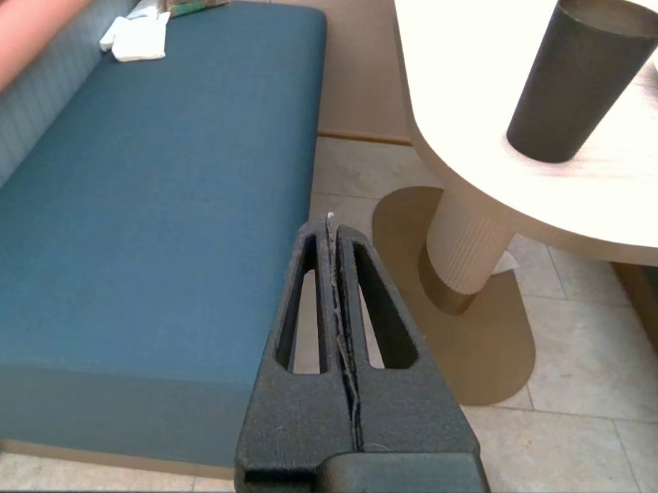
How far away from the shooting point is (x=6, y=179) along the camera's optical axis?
2.412 feet

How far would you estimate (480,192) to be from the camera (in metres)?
0.387

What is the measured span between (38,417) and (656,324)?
1331 mm

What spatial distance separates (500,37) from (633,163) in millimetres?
247

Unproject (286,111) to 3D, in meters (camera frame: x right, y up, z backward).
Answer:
(-0.087, 0.270, -0.929)

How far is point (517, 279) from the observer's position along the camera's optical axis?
4.166 ft

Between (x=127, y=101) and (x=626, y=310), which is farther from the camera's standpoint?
(x=626, y=310)

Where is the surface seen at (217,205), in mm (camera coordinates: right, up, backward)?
(-178, 65, -727)

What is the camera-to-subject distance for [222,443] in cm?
68.1

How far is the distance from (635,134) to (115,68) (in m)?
0.963

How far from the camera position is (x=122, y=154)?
0.792 meters

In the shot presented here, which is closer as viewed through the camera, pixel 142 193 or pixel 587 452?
pixel 142 193

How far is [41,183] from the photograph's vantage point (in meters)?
0.724

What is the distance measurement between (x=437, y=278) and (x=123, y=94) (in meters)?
0.801

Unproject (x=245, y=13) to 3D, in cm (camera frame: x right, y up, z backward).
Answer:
(-22.2, 62.1, -122.7)

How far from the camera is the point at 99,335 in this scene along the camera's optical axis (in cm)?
54.8

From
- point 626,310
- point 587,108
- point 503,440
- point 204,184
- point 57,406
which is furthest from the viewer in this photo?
point 626,310

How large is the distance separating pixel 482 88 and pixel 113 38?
3.041 feet

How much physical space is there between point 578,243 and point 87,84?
3.137 feet

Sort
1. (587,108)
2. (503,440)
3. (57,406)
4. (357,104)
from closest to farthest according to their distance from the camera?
(587,108) → (57,406) → (503,440) → (357,104)

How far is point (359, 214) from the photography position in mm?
1374

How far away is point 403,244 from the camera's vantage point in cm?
130.2

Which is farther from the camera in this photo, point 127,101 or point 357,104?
point 357,104
